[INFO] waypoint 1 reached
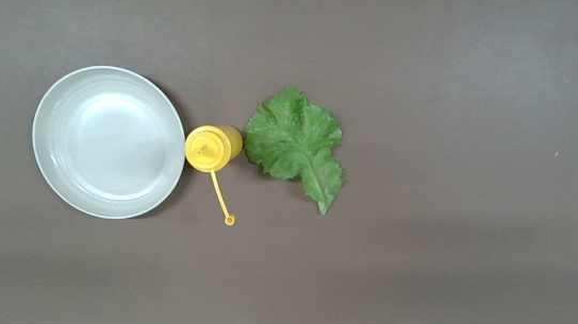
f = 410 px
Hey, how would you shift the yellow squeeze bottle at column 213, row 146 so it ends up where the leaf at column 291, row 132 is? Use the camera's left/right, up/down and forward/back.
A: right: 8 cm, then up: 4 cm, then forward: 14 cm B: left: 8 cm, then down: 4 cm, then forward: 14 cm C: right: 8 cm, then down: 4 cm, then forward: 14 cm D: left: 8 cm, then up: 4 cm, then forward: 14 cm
A
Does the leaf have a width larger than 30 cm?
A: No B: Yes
A
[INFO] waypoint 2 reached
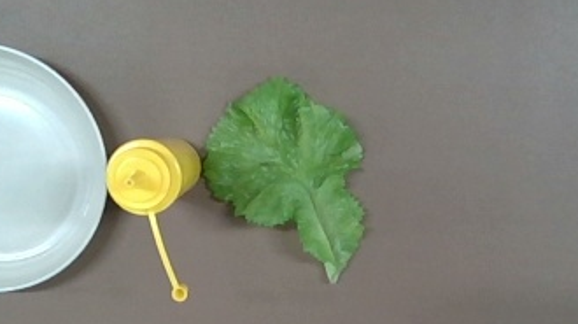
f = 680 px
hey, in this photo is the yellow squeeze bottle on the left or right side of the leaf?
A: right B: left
B
